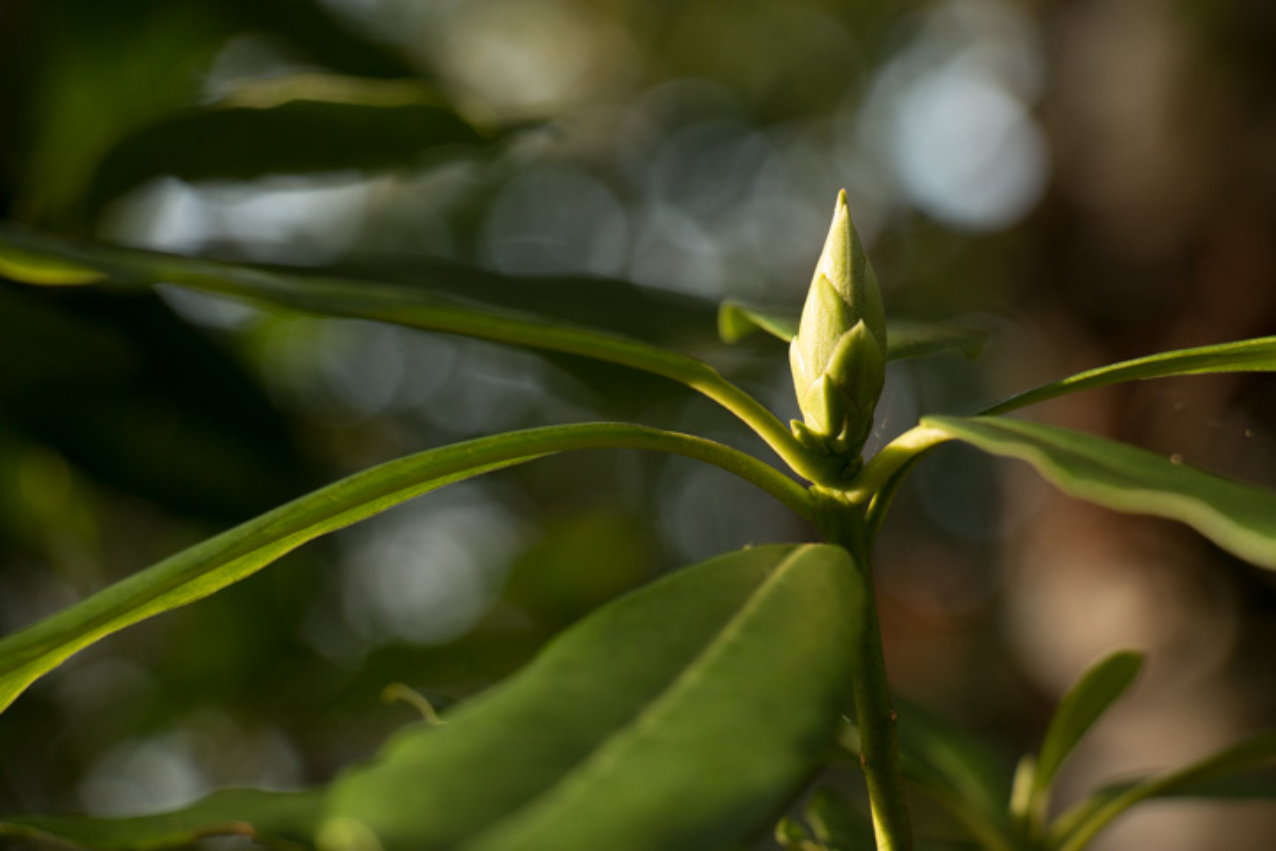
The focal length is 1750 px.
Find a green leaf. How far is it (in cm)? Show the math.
Position in the image: (287, 132)
Edge pixels: (100, 163), (465, 121)
Apparent size = √((465 - 100)² + (163 - 121)²) = 367 px
True size ≈ 7.0 cm
Distance from the camera = focal length · true size / apparent size = 1750 · 7.0 / 367 = 33.4 cm
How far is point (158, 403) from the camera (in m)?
0.380
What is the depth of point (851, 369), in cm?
19.2
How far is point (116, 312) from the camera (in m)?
0.369
